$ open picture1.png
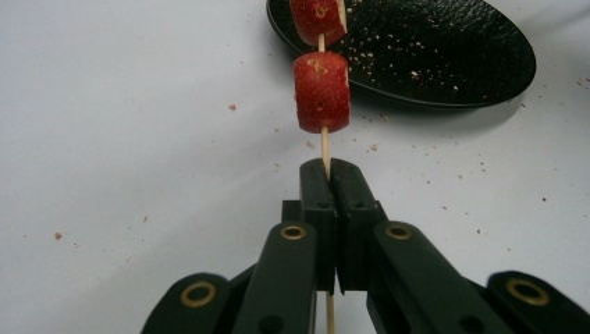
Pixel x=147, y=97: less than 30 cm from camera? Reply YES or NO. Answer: YES
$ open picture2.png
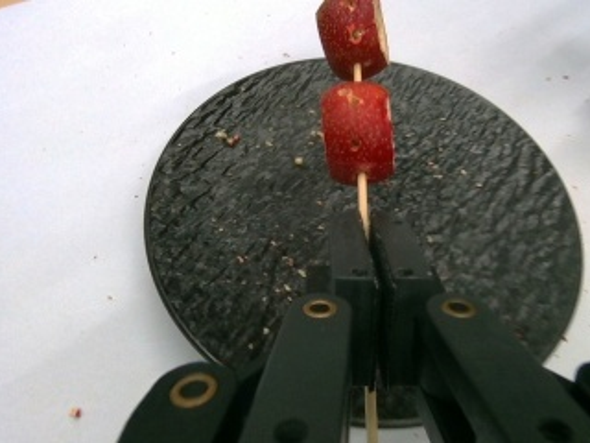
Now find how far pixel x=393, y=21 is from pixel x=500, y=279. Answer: 23.5 cm
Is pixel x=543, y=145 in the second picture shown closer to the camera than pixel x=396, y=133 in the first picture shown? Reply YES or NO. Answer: NO
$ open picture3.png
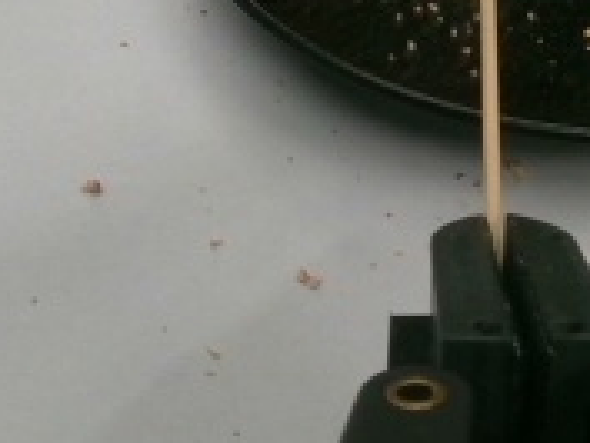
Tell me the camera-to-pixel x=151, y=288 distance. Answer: 15.6 cm
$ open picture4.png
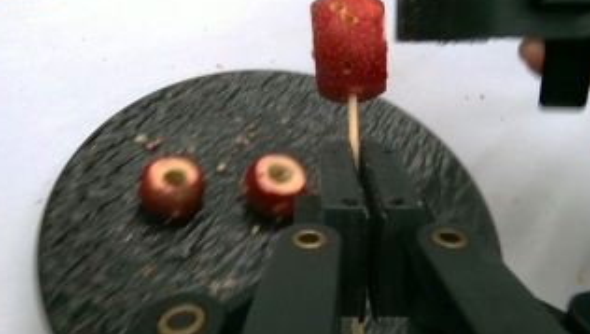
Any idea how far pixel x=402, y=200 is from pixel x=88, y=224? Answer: 14.8 cm
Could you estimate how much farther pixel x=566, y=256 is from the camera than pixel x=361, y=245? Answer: 14.1 cm
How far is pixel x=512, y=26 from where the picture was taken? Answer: 10.6 cm
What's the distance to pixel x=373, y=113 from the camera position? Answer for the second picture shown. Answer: 10.2 cm
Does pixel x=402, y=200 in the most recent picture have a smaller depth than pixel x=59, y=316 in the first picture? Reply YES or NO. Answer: YES
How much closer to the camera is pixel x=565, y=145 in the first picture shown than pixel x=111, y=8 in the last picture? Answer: 13.0 cm
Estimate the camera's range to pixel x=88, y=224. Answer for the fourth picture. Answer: 17.7 cm
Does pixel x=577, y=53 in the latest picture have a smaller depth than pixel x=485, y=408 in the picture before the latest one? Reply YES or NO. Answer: NO
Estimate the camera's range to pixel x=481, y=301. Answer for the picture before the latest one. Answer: 8.3 cm
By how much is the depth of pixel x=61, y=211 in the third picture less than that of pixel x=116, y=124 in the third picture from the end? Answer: 7.8 cm
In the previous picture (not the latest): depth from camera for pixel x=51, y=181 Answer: 17.4 cm
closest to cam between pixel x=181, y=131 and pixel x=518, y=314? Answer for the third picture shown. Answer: Pixel x=518, y=314
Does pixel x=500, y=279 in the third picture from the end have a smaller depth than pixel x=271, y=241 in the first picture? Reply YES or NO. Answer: NO
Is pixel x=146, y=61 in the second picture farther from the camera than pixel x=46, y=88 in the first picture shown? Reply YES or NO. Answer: YES
